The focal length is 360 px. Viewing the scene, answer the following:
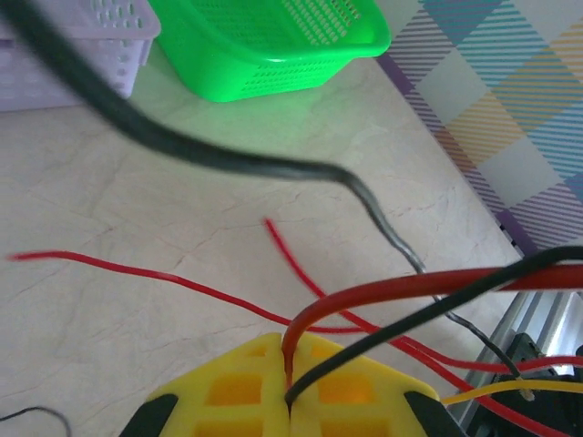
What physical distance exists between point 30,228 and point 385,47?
36.6 centimetres

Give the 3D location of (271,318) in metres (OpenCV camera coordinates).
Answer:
(-0.012, 0.079, 0.286)

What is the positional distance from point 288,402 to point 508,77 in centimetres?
62.3

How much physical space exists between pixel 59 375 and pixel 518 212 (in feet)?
2.13

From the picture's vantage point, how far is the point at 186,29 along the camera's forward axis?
0.29 meters

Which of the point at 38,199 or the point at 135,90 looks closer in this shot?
the point at 38,199

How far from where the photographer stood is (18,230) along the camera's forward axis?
0.750 ft

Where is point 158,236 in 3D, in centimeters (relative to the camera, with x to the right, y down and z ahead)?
(-9.8, 1.3, 27.2)

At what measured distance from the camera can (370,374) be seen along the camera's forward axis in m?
0.07

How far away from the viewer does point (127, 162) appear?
28.6 centimetres

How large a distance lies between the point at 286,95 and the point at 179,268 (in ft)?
0.83

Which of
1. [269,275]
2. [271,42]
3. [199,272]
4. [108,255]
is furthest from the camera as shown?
[271,42]

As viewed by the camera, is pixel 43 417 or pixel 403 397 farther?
pixel 43 417

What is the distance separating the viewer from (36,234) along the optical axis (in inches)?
9.16

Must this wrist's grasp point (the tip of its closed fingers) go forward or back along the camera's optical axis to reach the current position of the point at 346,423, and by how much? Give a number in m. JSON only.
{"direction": "back", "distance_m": 0.035}

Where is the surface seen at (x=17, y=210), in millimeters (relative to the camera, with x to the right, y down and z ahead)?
(-177, -6, 233)

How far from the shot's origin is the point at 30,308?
0.21m

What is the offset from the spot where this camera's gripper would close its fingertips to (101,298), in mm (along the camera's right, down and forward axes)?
(-123, 17, 142)

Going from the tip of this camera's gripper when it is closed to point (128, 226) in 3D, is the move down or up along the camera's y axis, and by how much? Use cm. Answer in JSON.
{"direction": "up", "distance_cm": 3.0}

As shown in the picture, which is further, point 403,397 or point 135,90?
point 135,90

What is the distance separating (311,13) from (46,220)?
1.295ft

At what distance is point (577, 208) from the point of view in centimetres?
53.0

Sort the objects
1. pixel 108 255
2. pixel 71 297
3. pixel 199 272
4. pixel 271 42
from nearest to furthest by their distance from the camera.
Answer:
pixel 71 297 → pixel 108 255 → pixel 199 272 → pixel 271 42

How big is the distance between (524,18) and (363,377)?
2.013ft

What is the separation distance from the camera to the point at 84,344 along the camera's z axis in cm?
21.9

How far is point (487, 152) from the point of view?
0.59m

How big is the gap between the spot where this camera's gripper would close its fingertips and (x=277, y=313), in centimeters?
20.3
